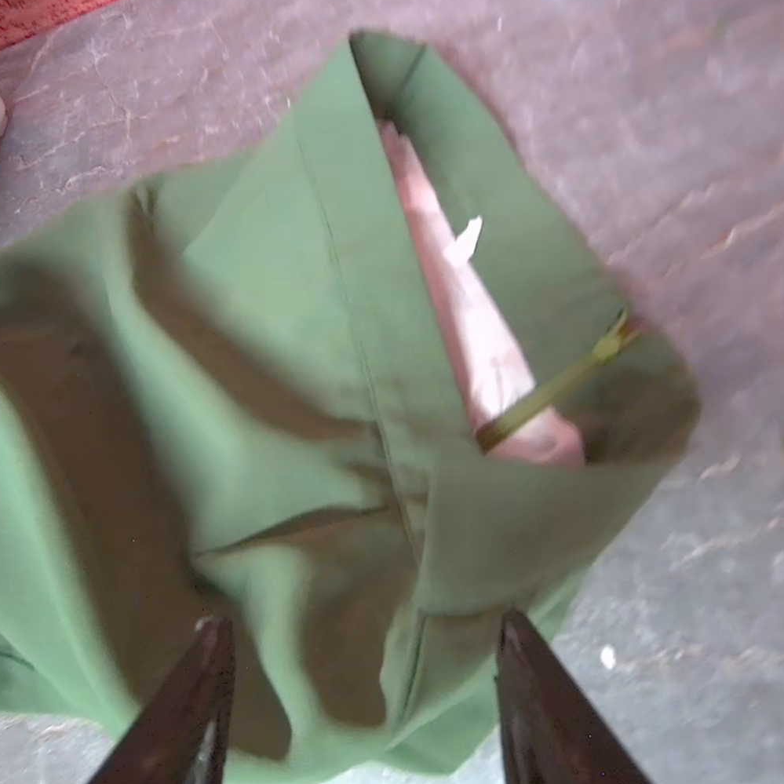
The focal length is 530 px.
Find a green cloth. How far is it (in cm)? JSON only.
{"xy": [154, 423], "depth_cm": 25.1}
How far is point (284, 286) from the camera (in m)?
0.260
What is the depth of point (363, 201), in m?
0.245
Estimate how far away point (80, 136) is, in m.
0.410
